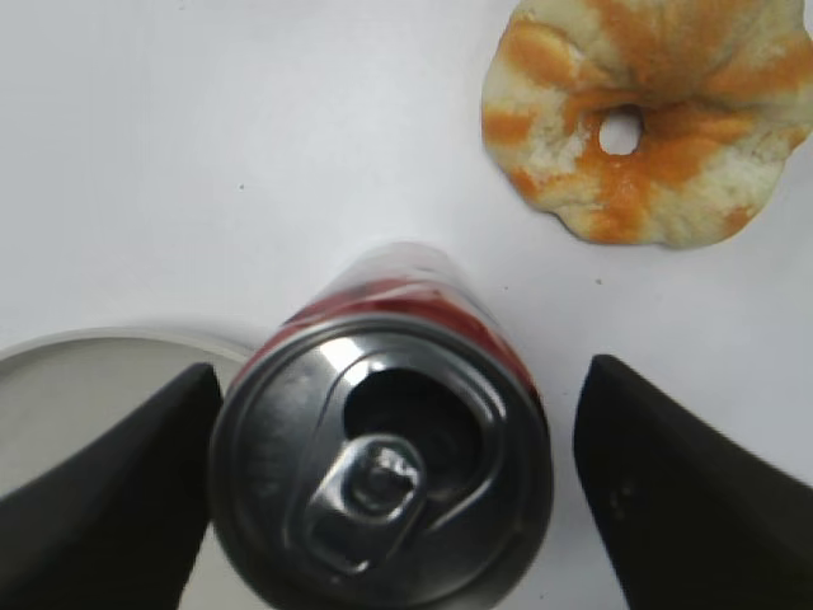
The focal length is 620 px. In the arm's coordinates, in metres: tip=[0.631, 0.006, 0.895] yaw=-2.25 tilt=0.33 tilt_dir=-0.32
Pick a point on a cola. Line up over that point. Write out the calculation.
Cola: pixel (381, 469)
Spot straight below the gripper: (403, 412)
Gap right in the image ≈ 0.000 m
Gap up in the image ≈ 0.003 m
Image right, in the arm's axes = (cos(yaw), sin(yaw)) = (cos(-2.25), sin(-2.25)) = (-0.628, -0.778)
Image up, in the arm's axes = (-sin(yaw), cos(yaw)) = (0.778, -0.628)
Move = gap right × image right + gap up × image up = 0.000 × (-0.628, -0.778) + 0.003 × (0.778, -0.628) = (0.002, -0.002) m
New position = tip + move = (0.631, 0.006) + (0.002, -0.002) = (0.633, 0.004) m
Distance to move = √(0.002² + (-0.002)²) = 0.003 m
Already lined up (within 0.02 m)? 0.003 < 0.02, so yes
